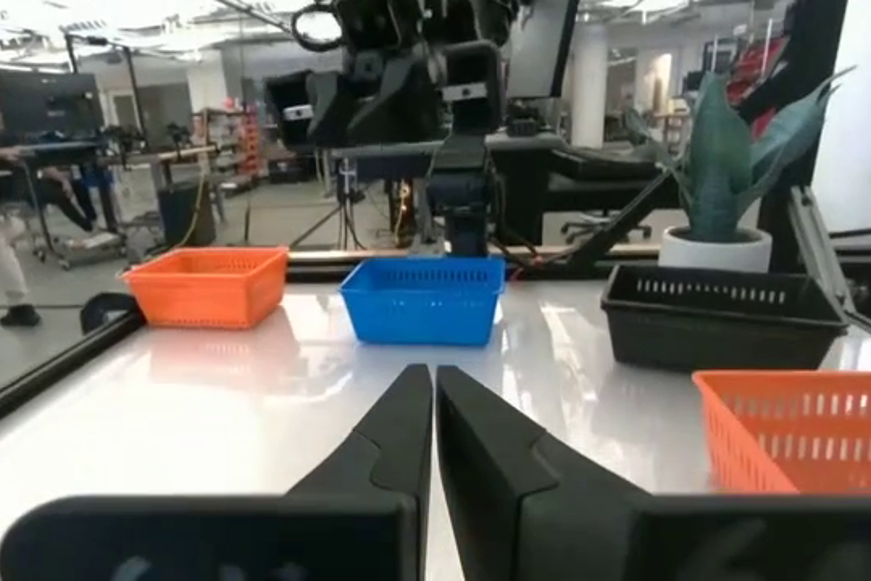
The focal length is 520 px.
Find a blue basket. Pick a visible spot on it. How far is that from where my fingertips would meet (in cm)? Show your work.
Where the fingertips would meet: pixel (433, 388), depth ≈ 11.0 cm
Blue basket: pixel (421, 300), depth ≈ 54.5 cm
Forward = object depth - fingertip depth = 54.5 - 11.0 = 43.5 cm
Right of the fingertips ≈ 2.8 cm
Down from the fingertips ≈ -1.5 cm
Distance = √(forward² + right² + down²) = √(43.5² + 2.8² + (-1.5)²) = 43.6 cm
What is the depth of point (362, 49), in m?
0.375
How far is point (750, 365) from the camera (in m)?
0.436
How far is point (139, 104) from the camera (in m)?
4.051
